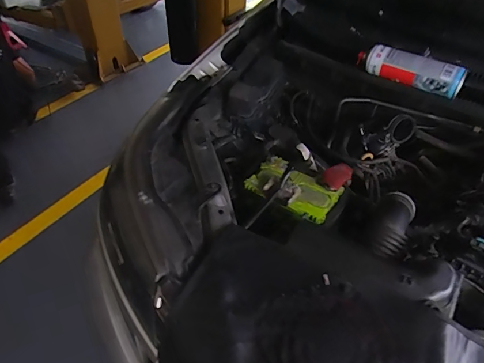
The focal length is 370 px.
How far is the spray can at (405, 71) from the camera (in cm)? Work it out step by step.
Endpoints: (358, 54), (462, 85)
Real span ≈ 23.7 cm
Span in pixels = √((462 − 358)² + (85 − 54)²) = 109 px
Distance = focal length × real span ÷ span in pixels = 370 × 23.7 ÷ 109 = 80.4 cm
